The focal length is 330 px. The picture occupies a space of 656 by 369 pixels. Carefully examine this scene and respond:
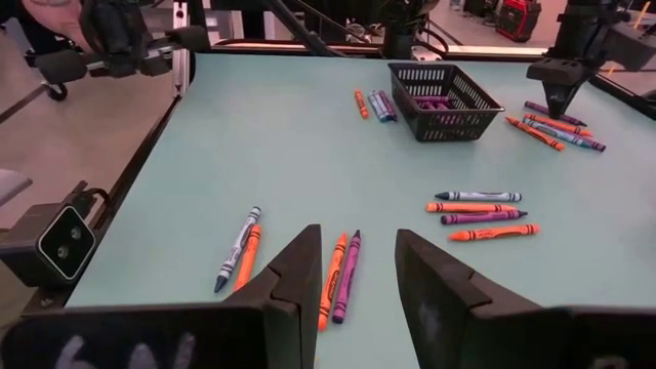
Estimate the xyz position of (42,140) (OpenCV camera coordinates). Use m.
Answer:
(-1.591, -0.252, 1.801)

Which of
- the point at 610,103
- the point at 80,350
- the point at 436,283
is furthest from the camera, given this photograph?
the point at 610,103

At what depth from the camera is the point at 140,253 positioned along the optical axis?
27.1cm

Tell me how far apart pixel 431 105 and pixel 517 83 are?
0.222 m

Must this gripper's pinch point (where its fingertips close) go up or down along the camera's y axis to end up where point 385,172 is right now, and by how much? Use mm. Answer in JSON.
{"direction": "up", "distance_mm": 35}

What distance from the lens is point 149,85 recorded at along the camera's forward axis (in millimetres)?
2362

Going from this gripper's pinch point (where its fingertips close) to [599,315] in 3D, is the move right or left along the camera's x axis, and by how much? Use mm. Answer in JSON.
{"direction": "right", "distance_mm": 19}

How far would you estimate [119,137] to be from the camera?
1.851 metres

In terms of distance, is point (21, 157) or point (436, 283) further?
point (21, 157)

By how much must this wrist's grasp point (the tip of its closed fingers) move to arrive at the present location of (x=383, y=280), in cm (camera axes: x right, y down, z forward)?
(3.0, 5.6, 15.8)

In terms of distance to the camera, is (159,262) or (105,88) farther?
(105,88)

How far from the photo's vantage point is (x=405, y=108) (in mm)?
454

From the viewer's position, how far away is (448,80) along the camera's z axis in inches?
20.43

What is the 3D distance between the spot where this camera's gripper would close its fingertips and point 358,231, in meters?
0.191

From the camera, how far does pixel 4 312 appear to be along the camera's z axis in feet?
0.746

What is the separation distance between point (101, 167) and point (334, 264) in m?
1.815

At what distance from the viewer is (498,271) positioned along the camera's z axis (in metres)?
0.280

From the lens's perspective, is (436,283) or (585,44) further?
(585,44)

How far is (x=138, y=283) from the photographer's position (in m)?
0.250

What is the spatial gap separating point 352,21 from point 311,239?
3.109 ft

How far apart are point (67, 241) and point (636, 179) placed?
57.6cm

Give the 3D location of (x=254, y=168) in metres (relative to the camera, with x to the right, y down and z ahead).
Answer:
(-0.086, -0.020, 0.365)

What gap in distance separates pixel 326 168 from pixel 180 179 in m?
0.154

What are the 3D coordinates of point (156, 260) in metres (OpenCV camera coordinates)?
(-0.143, 0.060, 0.267)

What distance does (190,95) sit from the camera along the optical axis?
0.485 metres

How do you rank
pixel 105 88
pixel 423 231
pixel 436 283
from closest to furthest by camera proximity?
pixel 436 283 → pixel 423 231 → pixel 105 88

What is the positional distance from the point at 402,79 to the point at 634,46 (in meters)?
0.278
